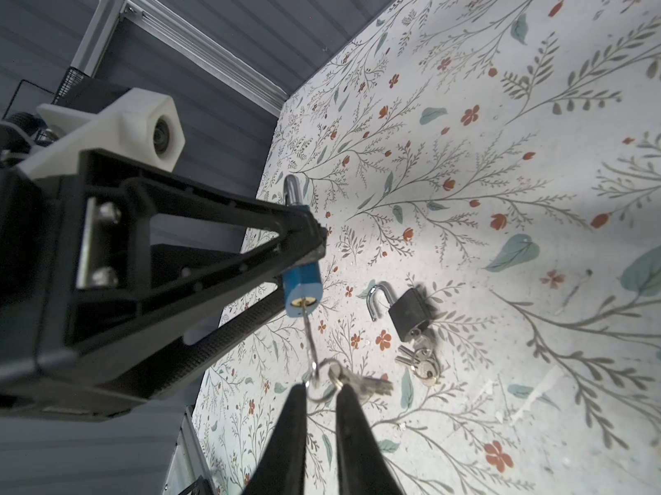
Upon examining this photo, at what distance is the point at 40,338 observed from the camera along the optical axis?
0.197ft

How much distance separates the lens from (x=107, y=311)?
0.07 meters

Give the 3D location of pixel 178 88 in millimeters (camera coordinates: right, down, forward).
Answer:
(-339, -331, 601)

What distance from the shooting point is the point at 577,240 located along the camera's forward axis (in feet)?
0.54

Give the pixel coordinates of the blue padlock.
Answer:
(303,283)

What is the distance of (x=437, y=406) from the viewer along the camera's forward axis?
0.658ft

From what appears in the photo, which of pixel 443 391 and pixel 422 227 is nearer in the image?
pixel 443 391

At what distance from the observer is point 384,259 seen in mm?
278

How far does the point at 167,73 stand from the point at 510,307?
737 mm

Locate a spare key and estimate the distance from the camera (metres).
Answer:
(369,386), 0.237 metres

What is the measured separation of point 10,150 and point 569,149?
301mm

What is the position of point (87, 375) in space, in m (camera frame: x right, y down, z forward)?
(-0.060, 0.029, 0.067)

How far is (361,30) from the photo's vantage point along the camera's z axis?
0.48 m

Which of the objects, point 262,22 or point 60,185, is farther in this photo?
point 262,22

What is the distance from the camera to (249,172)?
698mm

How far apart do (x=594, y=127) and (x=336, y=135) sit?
31.2cm

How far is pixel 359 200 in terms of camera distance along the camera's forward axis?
1.103ft

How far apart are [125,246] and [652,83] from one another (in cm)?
26.7

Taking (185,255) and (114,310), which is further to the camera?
(185,255)
